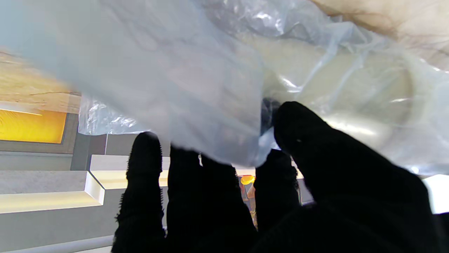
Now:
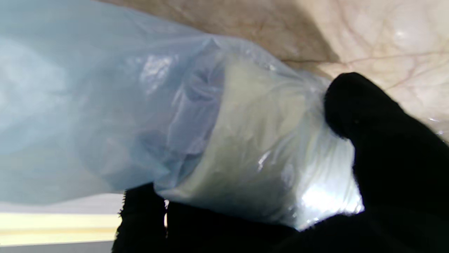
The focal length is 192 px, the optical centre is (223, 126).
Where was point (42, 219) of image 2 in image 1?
[123, 174]
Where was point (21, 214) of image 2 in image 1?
[111, 171]
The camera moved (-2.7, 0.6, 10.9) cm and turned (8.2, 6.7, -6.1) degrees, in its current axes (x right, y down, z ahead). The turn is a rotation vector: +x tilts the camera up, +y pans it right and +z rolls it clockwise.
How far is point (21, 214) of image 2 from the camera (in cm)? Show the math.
Match in image 1: (111, 171)
Lens distortion: too large to triangulate
Depth ≈ 24.7 cm
